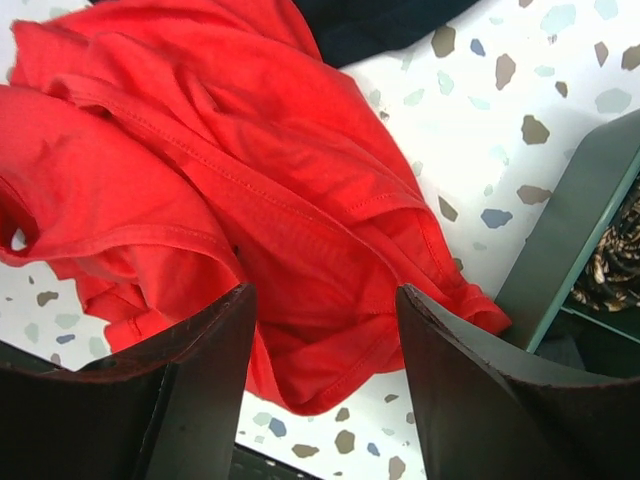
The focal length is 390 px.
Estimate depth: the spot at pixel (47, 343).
29.9 cm

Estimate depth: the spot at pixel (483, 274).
25.4 cm

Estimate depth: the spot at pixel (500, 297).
24.5 cm

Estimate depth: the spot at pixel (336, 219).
20.0 cm

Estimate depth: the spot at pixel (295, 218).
19.3 cm

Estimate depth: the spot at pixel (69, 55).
19.7 cm

